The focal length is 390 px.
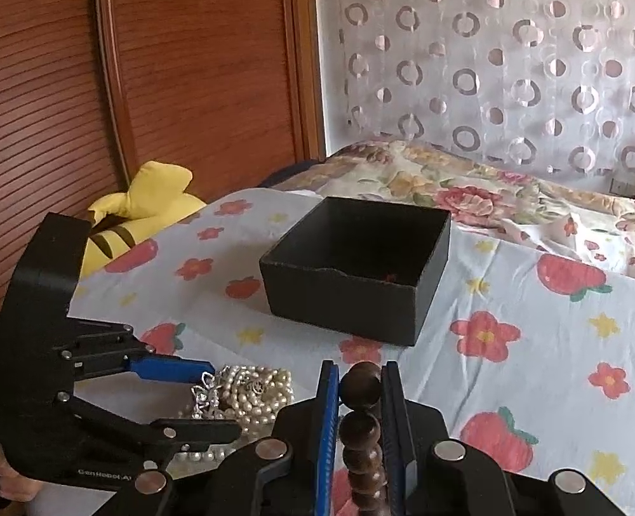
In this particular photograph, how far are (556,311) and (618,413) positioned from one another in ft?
0.379

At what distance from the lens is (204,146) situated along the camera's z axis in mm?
1096

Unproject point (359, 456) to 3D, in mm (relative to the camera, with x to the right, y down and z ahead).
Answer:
(12, 64, 113)

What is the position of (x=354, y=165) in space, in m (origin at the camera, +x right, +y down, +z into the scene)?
(0.123, -0.323, 1.334)

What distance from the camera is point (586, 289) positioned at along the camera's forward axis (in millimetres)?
310

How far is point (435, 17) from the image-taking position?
172.1cm

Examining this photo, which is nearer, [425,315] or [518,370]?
[518,370]

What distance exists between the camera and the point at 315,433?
8.5cm

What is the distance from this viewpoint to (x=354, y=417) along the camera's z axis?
0.378 feet

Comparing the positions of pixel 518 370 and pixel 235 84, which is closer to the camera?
pixel 518 370

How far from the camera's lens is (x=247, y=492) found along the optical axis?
0.211 ft

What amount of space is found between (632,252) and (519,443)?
0.932 m

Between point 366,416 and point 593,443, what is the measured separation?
18.4 cm

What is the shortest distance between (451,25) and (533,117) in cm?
64.5

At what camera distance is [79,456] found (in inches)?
5.50

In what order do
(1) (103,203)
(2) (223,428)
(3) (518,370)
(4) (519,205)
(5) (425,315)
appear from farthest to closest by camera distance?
(4) (519,205), (1) (103,203), (5) (425,315), (3) (518,370), (2) (223,428)

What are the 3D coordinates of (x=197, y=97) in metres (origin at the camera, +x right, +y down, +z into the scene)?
(-0.353, -0.460, 1.022)

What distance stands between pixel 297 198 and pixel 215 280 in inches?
8.03

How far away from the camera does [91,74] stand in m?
0.761

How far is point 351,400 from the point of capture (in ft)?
0.371

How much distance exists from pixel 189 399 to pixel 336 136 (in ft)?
7.727

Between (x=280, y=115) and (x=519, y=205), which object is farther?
(x=280, y=115)

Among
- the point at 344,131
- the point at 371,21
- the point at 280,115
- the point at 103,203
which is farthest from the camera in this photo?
the point at 344,131
